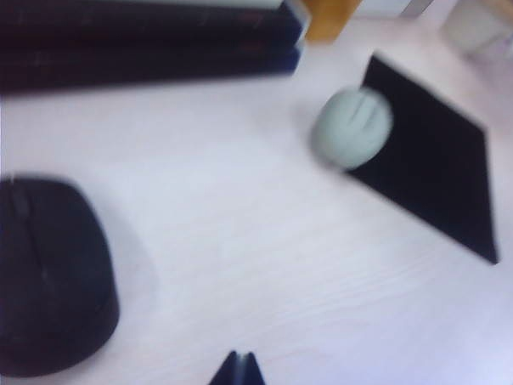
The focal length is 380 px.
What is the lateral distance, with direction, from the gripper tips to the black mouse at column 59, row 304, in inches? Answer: left by 3.2 in
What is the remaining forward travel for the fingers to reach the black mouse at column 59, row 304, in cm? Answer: 5.5 cm
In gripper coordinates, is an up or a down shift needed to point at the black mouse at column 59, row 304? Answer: down
